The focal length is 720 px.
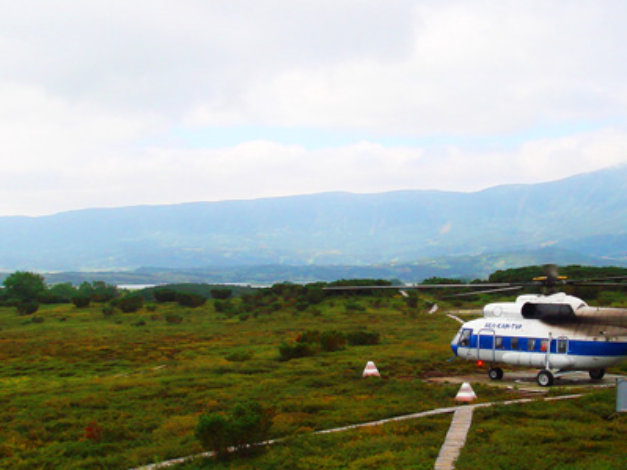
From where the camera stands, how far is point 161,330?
242 feet

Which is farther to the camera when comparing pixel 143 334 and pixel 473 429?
pixel 143 334

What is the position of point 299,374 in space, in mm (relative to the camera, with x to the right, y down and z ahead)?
(-790, 8294, 42582)

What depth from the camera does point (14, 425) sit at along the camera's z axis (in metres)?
33.4

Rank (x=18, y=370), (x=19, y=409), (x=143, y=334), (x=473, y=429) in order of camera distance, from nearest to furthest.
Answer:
(x=473, y=429) → (x=19, y=409) → (x=18, y=370) → (x=143, y=334)

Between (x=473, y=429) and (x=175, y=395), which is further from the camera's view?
(x=175, y=395)

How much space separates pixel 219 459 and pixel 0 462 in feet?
27.4

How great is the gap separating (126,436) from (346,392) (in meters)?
11.1

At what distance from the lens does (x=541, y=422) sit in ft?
93.0

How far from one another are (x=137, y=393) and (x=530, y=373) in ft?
71.7

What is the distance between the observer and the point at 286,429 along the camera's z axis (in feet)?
96.8

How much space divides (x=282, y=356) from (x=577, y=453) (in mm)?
28694

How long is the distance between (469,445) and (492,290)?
9.42 meters

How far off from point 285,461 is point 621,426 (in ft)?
43.3

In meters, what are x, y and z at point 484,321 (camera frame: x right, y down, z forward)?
(9.15, 4.64, 37.67)

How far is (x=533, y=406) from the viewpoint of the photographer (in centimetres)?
3105

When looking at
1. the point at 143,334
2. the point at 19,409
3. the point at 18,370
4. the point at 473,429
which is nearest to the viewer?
the point at 473,429

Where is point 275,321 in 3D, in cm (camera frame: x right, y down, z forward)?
(-399, 956, 7959)

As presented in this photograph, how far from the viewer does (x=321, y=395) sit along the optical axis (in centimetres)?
3634

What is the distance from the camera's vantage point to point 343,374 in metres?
41.5

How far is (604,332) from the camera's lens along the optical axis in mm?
33736

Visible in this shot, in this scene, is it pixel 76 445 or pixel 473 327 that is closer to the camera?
pixel 76 445

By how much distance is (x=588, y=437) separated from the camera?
84.2 ft
